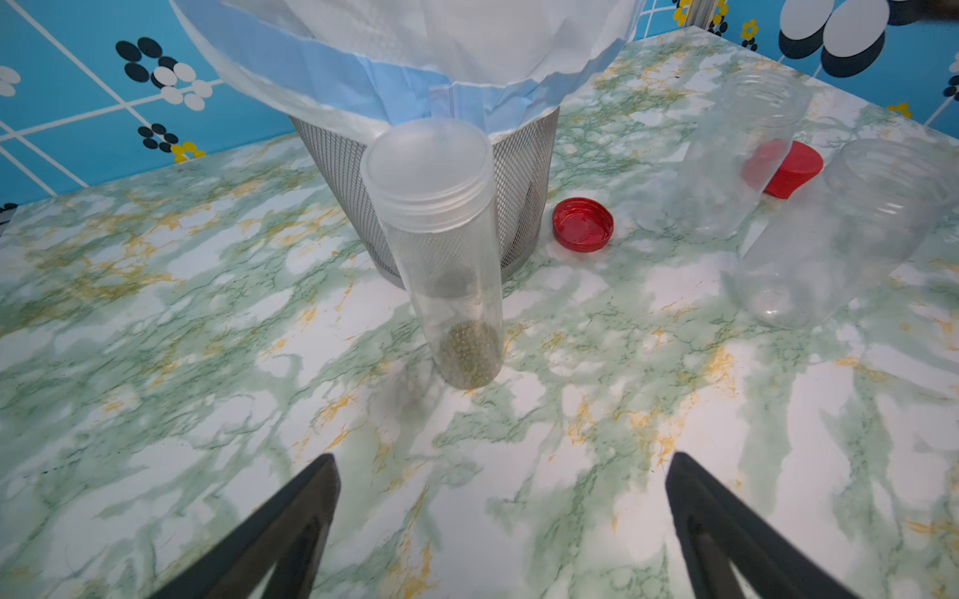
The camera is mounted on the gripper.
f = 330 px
Which half of the photo should I crop off to keep the slim jar seen at [740, 142], left or right?
Answer:
left
If the robot's leftward approach in the camera view was meant to end in line with the red lid seen at [581, 217], which error did it make, overshot or stopped short?
Answer:
overshot
Which of the gripper's sides, left or right, faces the red lid seen at [581, 217] from the wrist camera's view?
Answer:
right
